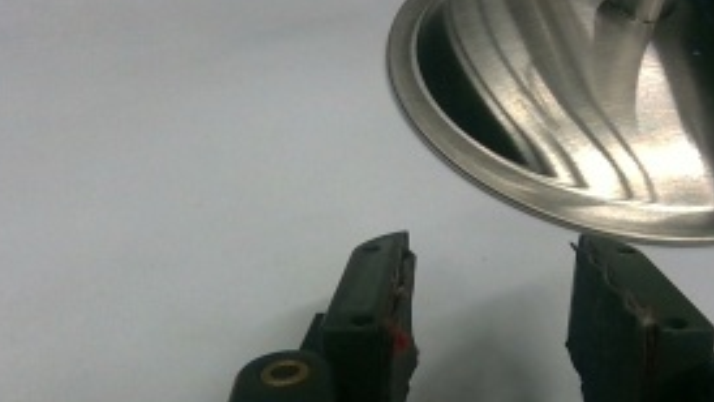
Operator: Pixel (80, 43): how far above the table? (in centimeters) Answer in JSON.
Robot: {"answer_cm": 0.0}
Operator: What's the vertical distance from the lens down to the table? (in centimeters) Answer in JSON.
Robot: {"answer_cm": 10.9}
